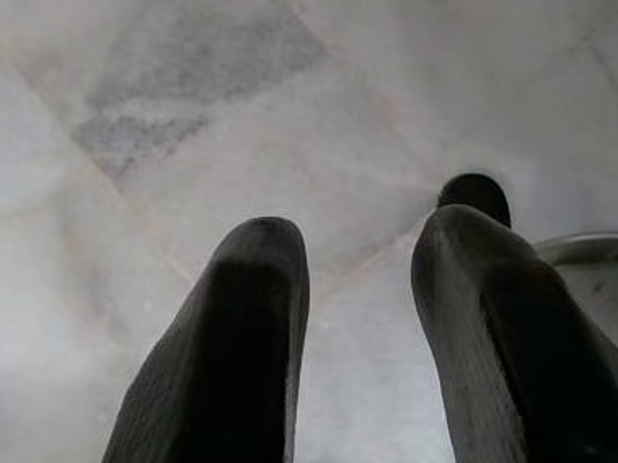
<question>At what distance from the camera does the pale marble floor @ (196, 48) appear? Report lengths in inches. Format: JSON</question>
<answer>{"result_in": 26.0}</answer>
<question>Depth reading at the spot at pixel (13, 359)? Report lengths in inches. Format: JSON</question>
<answer>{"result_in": 27.9}</answer>
<question>In this photo, does the spot at pixel (563, 28) lie less than 10 in from the point the shot was taken from? Format: JSON</question>
<answer>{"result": false}</answer>
<question>What's the range from the camera to the spot at pixel (74, 292)? Report lengths in inches. Format: JSON</question>
<answer>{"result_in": 27.3}</answer>
<question>Say whether the spot at pixel (312, 167) is located less than 20 in from the camera that shot this. Format: JSON</question>
<answer>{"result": false}</answer>
<question>distance camera the spot at pixel (248, 152)
Report lengths in inches. Format: JSON</question>
<answer>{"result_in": 26.1}</answer>
<question>Estimate the camera's range to the spot at pixel (69, 142). Report lengths in inches. Format: JSON</question>
<answer>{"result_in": 26.8}</answer>
<question>Depth to the spot at pixel (121, 36), please. Report lengths in inches. Format: JSON</question>
<answer>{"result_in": 26.2}</answer>
